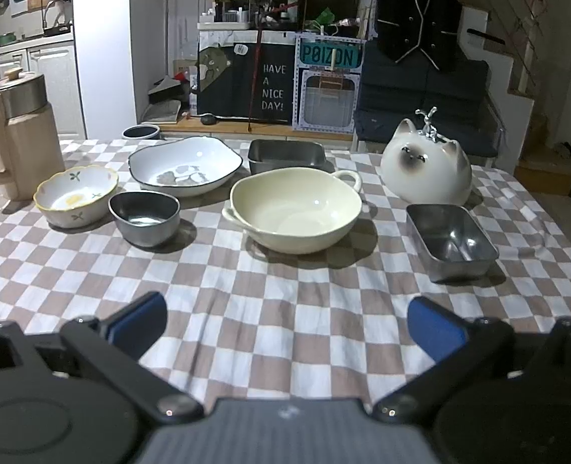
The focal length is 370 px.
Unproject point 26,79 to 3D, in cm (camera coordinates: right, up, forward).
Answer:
(-44.3, 25.2, 48.2)

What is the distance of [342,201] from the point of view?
53.4 cm

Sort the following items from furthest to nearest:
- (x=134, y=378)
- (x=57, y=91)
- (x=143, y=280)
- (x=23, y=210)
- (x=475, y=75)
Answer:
1. (x=57, y=91)
2. (x=475, y=75)
3. (x=23, y=210)
4. (x=143, y=280)
5. (x=134, y=378)

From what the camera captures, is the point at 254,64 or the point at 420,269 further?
the point at 254,64

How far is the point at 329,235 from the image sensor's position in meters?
0.435

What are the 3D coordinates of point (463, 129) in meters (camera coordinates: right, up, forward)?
(1.072, 0.608, 1.999)

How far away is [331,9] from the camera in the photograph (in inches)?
83.01

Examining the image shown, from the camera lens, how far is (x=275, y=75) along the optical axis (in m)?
2.110

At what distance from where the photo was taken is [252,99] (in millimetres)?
2210

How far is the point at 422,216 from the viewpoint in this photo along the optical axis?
20.17 inches

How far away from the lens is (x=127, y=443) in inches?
1.80

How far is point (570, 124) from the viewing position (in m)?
2.254

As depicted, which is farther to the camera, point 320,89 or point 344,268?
point 320,89

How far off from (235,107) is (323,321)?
82.59 inches

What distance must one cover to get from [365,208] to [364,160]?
0.190 meters

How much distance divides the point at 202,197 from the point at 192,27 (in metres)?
2.255

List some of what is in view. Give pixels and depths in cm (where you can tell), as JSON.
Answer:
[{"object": "small dark metal bowl", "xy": [144, 216]}, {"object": "white cat-shaped pot", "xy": [427, 165], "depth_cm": 56.7}, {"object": "steel lid", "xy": [22, 95], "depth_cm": 47.9}, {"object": "cream handled bowl", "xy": [292, 213], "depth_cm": 55.6}]

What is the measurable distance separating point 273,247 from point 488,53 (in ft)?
7.036
